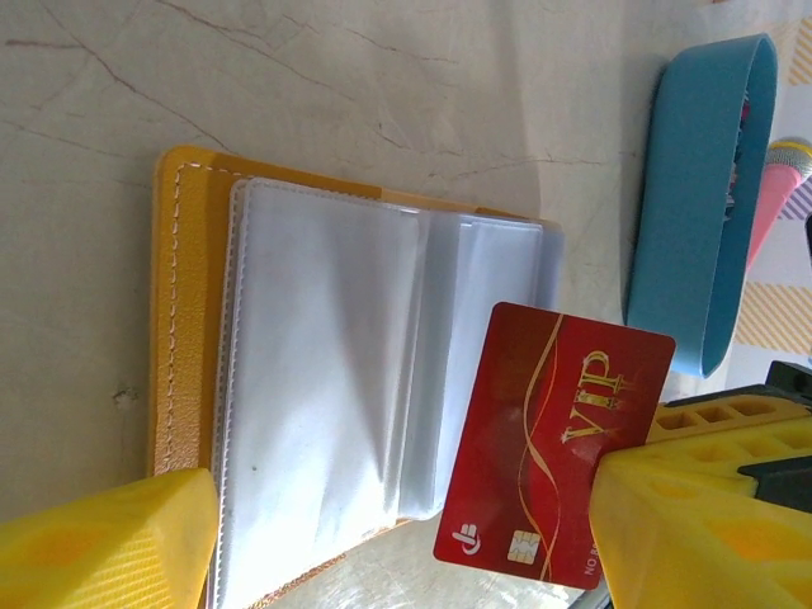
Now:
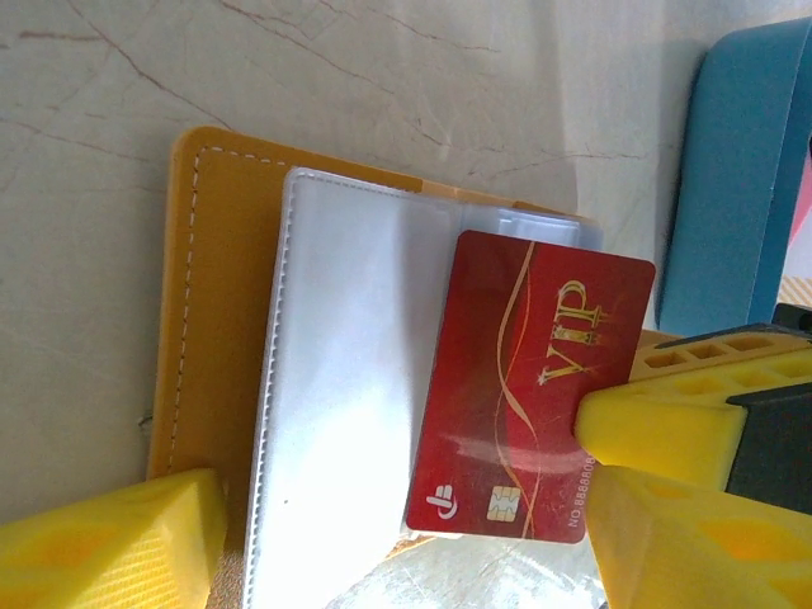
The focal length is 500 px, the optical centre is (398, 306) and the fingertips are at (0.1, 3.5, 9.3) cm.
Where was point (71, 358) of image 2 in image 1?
[49, 333]
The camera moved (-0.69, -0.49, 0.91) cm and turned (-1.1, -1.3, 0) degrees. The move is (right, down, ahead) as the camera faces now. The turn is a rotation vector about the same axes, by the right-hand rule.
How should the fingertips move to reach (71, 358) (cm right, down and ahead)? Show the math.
In image 1: (49, 333)
Lens distortion: small
Without the rotation = (49, 333) rotated by (1.1, 1.3, 0) degrees = (66, 323)
Disparity in y = 323 - 358 = -35 px
Pixels from centre = 323 - 306 = 17 px
Depth = (focal length × move down - pixels from centre × move ahead) / disparity = (500 × (-0.49) - 17 × 0.91) / (-35) = (-245 - 15.47) / (-35) = -260.47 / (-35) = 7.4 cm
Right of the camera = (x - centre x) × depth / focal length = (71 - 398) × 7.4 / 500 = -4.8 cm
Down from the camera = (y - centre y) × depth / focal length = (358 - 306) × 7.4 / 500 = 0.8 cm
Offset = (right, down, depth) - fingertips = (-4.8, 0.8, 7.4) - (0.1, 3.5, 9.3) = (-4.9, -2.7, -1.9) cm
Between the fingers? no
